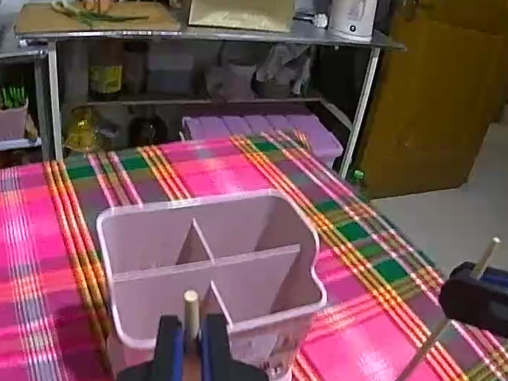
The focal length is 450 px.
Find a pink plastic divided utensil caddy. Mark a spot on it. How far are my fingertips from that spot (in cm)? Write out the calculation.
Where the fingertips would meet: at (187, 329), depth ≈ 13.1 cm
Pink plastic divided utensil caddy: at (261, 295), depth ≈ 34.2 cm
Ahead = object depth - fingertip depth = 34.2 - 13.1 = 21.1 cm
Right of the fingertips ≈ 5.7 cm
Down from the fingertips ≈ 3.0 cm
Straight-line distance = √(ahead² + right² + down²) = √(21.1² + 5.7² + 3.0²) = 22.1 cm
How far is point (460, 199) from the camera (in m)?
1.921
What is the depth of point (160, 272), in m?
0.295
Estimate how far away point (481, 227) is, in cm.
175.7
